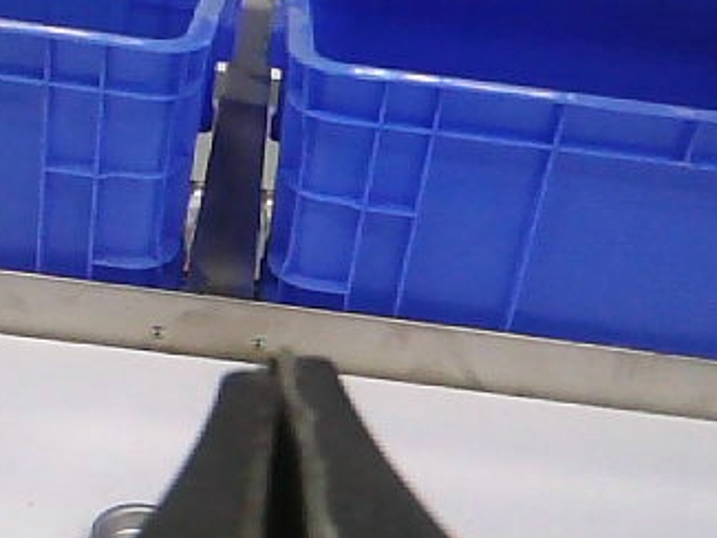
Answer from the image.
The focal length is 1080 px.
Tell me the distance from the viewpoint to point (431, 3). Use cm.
83.0 cm
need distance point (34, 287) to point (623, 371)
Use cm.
32.7 cm
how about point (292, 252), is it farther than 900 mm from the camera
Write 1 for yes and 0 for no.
0
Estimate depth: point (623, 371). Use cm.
62.7 cm
